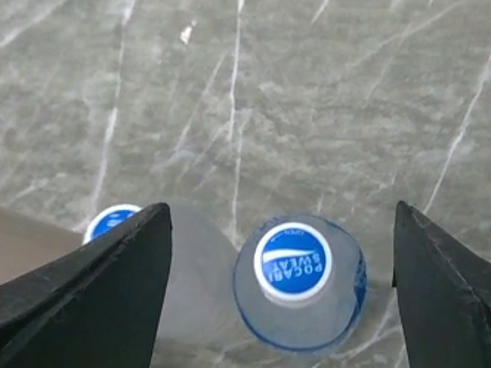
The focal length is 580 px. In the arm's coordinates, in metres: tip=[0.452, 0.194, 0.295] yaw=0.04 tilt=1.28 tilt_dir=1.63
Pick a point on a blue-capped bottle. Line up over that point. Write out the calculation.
Blue-capped bottle: at (299, 280)
Where the gripper would land: (301, 272)
Gap right in the picture ~ 0.000 m
Gap up in the picture ~ -0.003 m
Picture right, in the arm's axes = (cos(yaw), sin(yaw)) = (cos(0.04), sin(0.04)) = (0.999, 0.040)
Picture up, in the arm's axes = (-sin(yaw), cos(yaw)) = (-0.040, 0.999)
Move = gap right * picture right + gap up * picture up = 0.000 * (0.999, 0.040) + (-0.003) * (-0.040, 0.999) = (0.000, -0.003) m
New position = tip + move = (0.452, 0.194) + (0.000, -0.003) = (0.452, 0.191) m
Length of the move = sqrt(0.000**2 + (-0.003)**2) = 0.003 m
Lined up before the move (within 0.02 m)? 0.003 < 0.02, so yes
